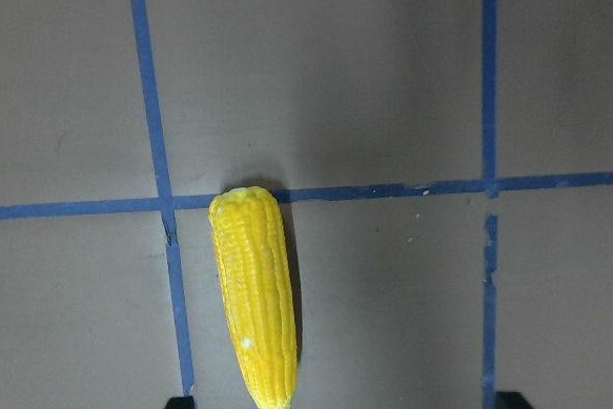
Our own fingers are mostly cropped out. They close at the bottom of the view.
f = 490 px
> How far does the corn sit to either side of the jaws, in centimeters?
4.6 cm left
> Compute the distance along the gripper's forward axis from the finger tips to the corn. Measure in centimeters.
17.4 cm
